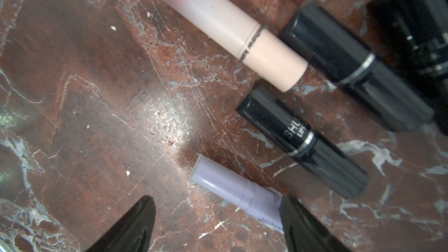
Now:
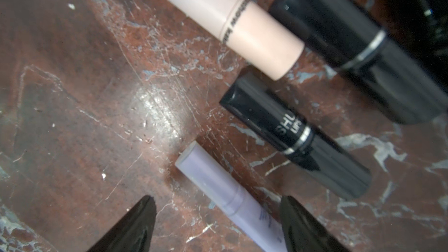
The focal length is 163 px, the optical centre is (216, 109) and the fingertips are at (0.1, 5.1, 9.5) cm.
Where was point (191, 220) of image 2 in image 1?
[204, 217]
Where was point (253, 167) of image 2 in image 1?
[262, 168]
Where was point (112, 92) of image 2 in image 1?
[142, 99]
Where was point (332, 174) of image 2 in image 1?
[333, 175]
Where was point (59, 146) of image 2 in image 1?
[91, 145]
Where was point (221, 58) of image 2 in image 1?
[237, 72]
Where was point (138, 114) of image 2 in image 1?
[162, 118]
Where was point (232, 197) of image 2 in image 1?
[243, 195]
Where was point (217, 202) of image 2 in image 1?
[229, 200]
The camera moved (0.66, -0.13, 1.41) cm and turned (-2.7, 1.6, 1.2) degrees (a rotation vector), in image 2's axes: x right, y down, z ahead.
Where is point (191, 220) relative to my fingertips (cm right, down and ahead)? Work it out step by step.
Same point in image 1: (204, 217)
Lens distortion: small
Without the rotation = (204, 217) rotated by (2.7, -1.6, -1.2) degrees = (202, 207)
Shift in y = 207 - 220 = -13 px
Pixels from centre = 207 - 109 = 98 px
Depth = (focal length · move down - pixels from centre · move ahead) / shift = (163 · (-0.13) - 98 · 1.41) / (-13) = (-21.19 - 138.18) / (-13) = -159.37 / (-13) = 12.3 cm
Right of the camera ≈ -1.9 cm
Down from the camera ≈ 7.9 cm
From the fingertips = (right, down, depth) - fingertips = (-1.9, 7.9, 12.3) - (0.1, 5.1, 9.5) = (-2.0, 2.8, 2.8) cm
Between the fingers? no
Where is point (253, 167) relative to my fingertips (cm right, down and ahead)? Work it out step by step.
Same point in image 1: (262, 168)
Lens distortion: small
Without the rotation = (262, 168) rotated by (2.7, -1.6, -1.2) degrees = (258, 158)
Shift in y = 158 - 167 = -9 px, too small to triangulate
Depth ≈ 9.9 cm
Right of the camera ≈ 2.2 cm
Down from the camera ≈ 3.3 cm
From the fingertips = (right, down, depth) - fingertips = (2.2, 3.3, 9.9) - (0.1, 5.1, 9.5) = (2.1, -1.8, 0.4) cm
Between the fingers? maybe
